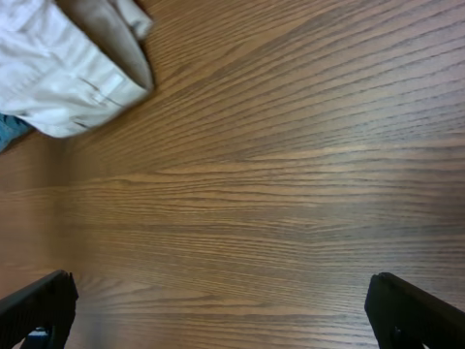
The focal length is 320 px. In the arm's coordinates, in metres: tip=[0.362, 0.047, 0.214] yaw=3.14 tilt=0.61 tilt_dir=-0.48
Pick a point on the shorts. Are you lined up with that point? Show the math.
Shorts: at (50, 63)
Going straight down, the gripper lands at: (354, 178)
Offset right in the picture ≈ -0.302 m
Offset up in the picture ≈ 0.115 m
Picture right, in the arm's axes = (cos(yaw), sin(yaw)) = (cos(3.14), sin(3.14)) = (-1.000, 0.002)
Picture up, in the arm's axes = (-sin(yaw), cos(yaw)) = (-0.002, -1.000)
Move = offset right × picture right + offset up × picture up = -0.302 × (-1.000, 0.002) + 0.115 × (-0.002, -1.000) = (0.302, -0.116) m
Target = tip + move = (0.362, 0.047) + (0.302, -0.116) = (0.664, -0.069) m
Distance to move = √(0.302² + (-0.116)²) = 0.324 m
Lined up (within 0.02 m)? 0.324 ≥ 0.02, so no
